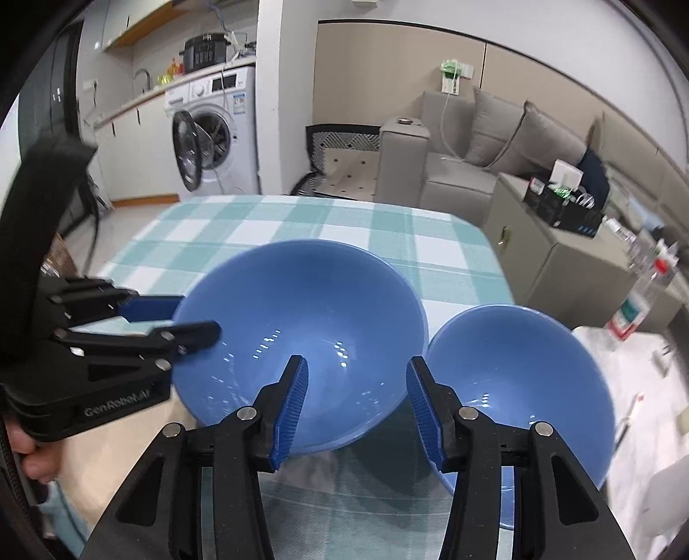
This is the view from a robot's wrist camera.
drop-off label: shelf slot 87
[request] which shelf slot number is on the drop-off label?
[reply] The label says shelf slot 87.
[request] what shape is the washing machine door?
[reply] Round
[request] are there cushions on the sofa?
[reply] Yes, there are
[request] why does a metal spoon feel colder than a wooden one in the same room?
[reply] Metal conducts heat away from your hand faster than wood does.
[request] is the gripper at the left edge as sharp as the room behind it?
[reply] No, the parts nearest the camera on the left look blurrier than the room.
[request] Quick one: the spot at pixel x=214, y=104 nearer the lens than the spot at pixel x=423, y=462?
[reply] Nope.
